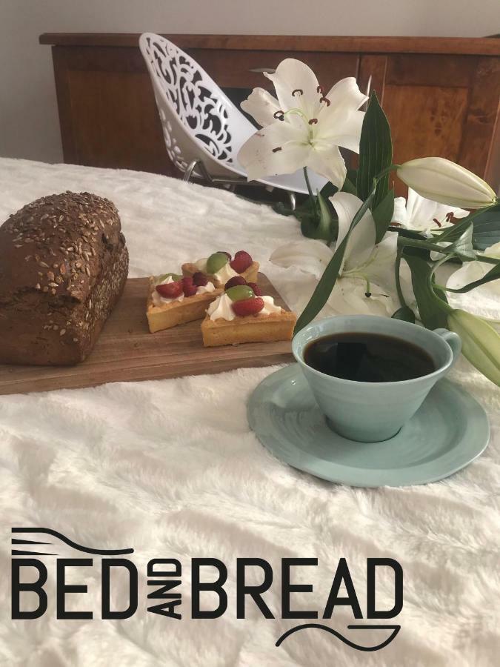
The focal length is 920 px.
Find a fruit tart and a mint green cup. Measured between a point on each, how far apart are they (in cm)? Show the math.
Fruit tart: pixel (245, 316), depth ≈ 71.4 cm
Mint green cup: pixel (375, 398), depth ≈ 55.2 cm
Difference across the image ≈ 9.4 cm
Depth difference = 71.4 - 55.2 = 16.2 cm
Total distance = √(difference across the image² + depth difference²) = √(9.4² + 16.2²) = 18.7 cm
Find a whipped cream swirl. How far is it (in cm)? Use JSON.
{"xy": [230, 314], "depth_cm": 71.7}
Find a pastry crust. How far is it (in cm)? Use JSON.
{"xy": [248, 329], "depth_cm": 71.5}
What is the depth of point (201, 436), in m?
0.598
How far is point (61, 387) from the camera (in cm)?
67.2
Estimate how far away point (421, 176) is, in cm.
65.9
